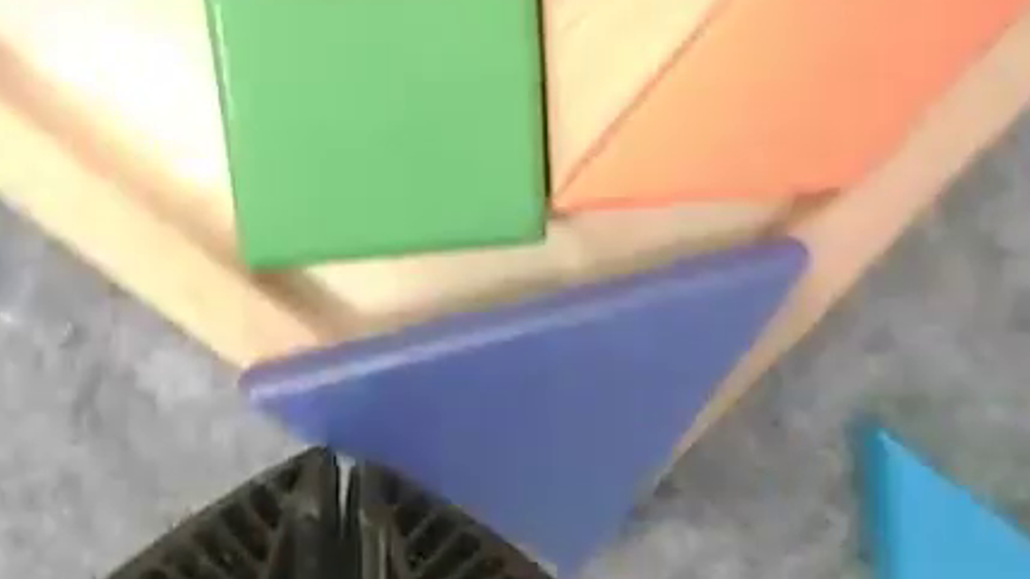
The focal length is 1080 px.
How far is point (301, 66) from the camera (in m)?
0.116
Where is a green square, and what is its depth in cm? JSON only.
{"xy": [380, 54], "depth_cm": 11.6}
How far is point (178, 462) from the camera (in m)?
0.143
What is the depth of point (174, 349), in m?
0.138
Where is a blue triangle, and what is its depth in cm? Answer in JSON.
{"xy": [539, 409], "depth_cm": 12.4}
